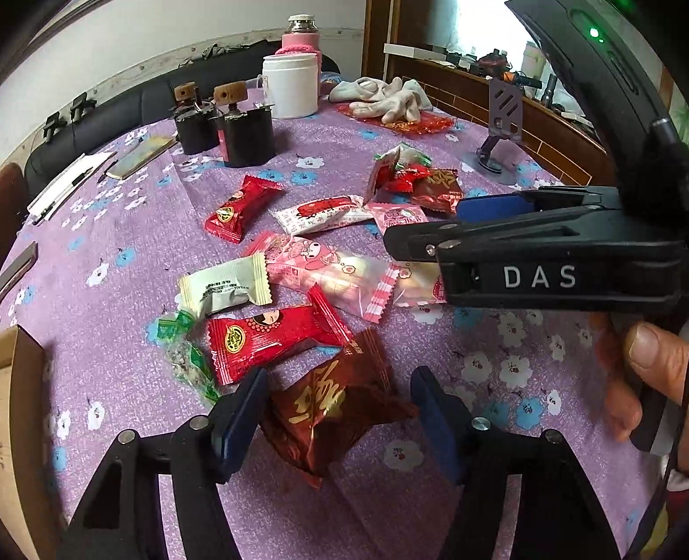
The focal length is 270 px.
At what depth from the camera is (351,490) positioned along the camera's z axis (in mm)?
91

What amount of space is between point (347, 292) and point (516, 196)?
0.113 m

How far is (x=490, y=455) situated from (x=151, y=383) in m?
0.159

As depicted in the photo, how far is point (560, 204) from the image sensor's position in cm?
10.7

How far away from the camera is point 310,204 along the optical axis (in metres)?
0.192

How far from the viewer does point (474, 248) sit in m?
0.069

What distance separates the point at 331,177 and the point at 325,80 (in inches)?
40.49

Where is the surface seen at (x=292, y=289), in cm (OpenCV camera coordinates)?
(-3.0, 0.5, 15.2)

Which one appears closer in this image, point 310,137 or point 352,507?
point 352,507

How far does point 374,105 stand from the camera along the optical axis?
335 mm

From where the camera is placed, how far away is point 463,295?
0.074 metres

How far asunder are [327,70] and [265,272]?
1.550 m

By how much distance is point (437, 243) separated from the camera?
0.110 meters

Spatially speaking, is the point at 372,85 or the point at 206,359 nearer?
the point at 206,359

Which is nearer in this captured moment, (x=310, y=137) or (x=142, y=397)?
(x=142, y=397)

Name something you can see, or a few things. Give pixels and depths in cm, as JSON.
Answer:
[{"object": "bright red foil candy packet", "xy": [273, 336], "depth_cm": 12.0}, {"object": "gold character", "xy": [328, 394], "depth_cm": 9.7}, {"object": "pale cream pillow-shaped packet", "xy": [224, 287], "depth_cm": 13.7}]

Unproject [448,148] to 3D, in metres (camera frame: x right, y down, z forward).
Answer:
(0.141, -0.181, 0.315)

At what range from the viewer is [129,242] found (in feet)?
0.580
